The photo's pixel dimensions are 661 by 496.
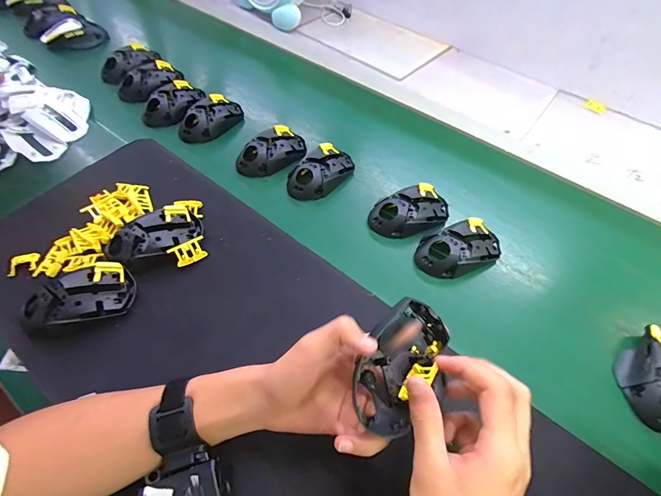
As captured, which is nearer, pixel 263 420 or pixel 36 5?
pixel 263 420

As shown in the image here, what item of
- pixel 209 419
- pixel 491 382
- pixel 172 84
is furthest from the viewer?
pixel 172 84

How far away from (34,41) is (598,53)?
3.672ft

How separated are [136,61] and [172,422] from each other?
26.13 inches

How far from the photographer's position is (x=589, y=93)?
0.747 m

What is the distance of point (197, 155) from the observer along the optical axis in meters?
0.584

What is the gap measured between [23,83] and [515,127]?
85.4cm

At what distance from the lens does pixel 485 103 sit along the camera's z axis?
2.325ft

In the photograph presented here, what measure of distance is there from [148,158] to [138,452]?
15.62 inches

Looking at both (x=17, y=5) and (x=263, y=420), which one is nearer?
(x=263, y=420)

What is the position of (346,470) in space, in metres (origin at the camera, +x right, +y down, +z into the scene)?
(0.015, 0.203, 0.328)

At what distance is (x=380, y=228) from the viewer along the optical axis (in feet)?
1.630

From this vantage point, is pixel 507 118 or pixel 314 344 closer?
pixel 314 344

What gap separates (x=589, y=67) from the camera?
0.734 meters

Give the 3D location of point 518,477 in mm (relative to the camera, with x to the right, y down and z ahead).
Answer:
(119, 146, 228)

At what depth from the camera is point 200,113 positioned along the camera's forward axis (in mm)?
593

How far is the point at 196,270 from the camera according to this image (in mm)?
447

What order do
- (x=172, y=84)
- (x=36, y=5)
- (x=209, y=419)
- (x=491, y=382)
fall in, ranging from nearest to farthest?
1. (x=491, y=382)
2. (x=209, y=419)
3. (x=172, y=84)
4. (x=36, y=5)

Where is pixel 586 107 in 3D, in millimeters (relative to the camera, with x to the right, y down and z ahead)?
(515, -283, 721)

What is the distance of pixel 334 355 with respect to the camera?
0.291m

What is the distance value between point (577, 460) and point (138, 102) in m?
0.815

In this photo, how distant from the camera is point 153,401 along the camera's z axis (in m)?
0.303

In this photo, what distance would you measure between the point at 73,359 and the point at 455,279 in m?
0.470
